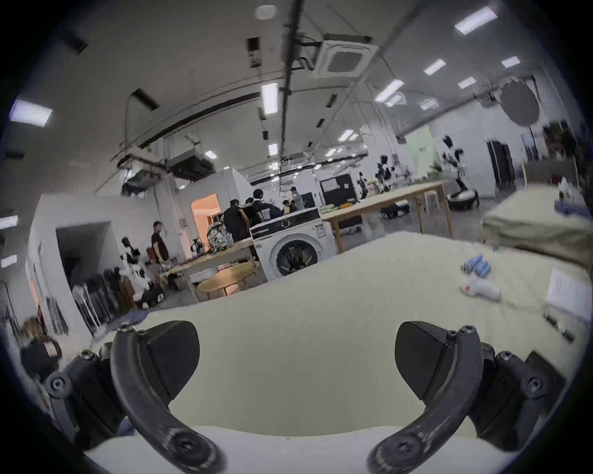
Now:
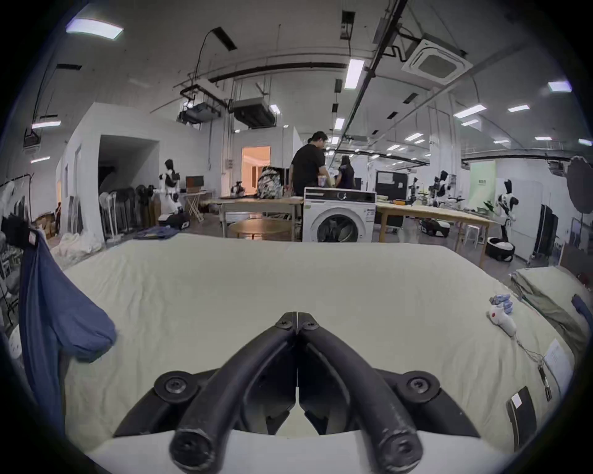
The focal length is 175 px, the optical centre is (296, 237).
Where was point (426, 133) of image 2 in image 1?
[356, 127]
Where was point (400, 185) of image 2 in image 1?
[346, 186]
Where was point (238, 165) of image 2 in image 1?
[192, 221]
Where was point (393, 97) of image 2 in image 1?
[315, 106]
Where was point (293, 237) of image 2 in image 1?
[259, 279]
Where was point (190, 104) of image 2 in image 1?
[129, 174]
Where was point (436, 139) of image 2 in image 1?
[366, 129]
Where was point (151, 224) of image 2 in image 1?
[129, 306]
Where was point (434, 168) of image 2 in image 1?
[374, 156]
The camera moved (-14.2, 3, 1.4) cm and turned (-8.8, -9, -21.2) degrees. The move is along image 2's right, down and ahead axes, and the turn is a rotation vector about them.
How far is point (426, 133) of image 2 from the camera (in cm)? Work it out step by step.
In image 1: (356, 127)
Lens distortion: too large to triangulate
Depth ≈ 533.8 cm
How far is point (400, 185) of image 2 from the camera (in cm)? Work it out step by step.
In image 1: (346, 186)
Lens distortion: too large to triangulate
Depth ≈ 295.9 cm
